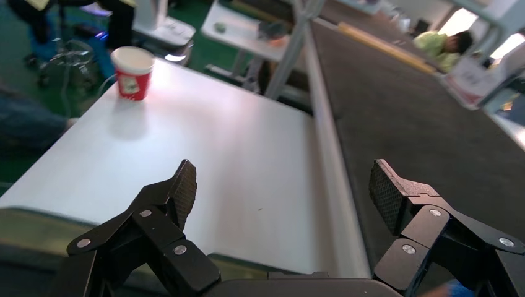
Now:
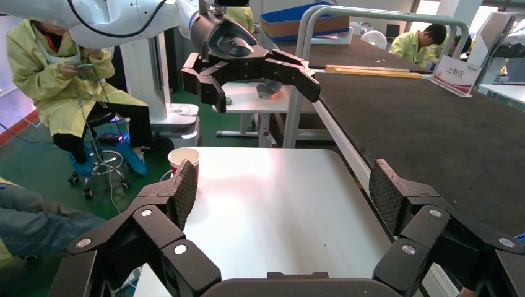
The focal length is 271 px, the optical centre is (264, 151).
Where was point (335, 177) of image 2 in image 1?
[302, 144]
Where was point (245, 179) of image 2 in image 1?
[202, 112]
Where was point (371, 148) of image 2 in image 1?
[349, 119]
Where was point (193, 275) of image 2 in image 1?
on the gripper
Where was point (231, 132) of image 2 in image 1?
[220, 71]
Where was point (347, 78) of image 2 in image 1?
[356, 44]
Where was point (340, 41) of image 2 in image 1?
[365, 7]
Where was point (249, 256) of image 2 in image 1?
hidden
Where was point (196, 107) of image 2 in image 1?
[193, 30]
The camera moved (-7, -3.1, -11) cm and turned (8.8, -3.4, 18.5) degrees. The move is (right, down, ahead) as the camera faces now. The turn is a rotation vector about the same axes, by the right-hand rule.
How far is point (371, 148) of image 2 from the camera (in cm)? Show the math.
In image 1: (349, 119)
Lens distortion: small
With the camera's turn undone = (349, 119) rotated by (-8.8, 3.4, -18.5) degrees = (357, 132)
Shift in y = 132 − 148 = -16 px
Pixels from centre = 132 − 151 = -19 px
Depth = (focal length × move down − pixels from centre × move ahead) / shift = (271 × (-3.1) − (-19) × (-11)) / (-16) = (-840.1 − 209) / (-16) = -1049.1 / (-16) = 65.6 cm
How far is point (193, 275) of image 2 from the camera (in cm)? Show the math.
In image 1: it moves with the camera, so can't triangulate
Depth ≈ 7.2 cm
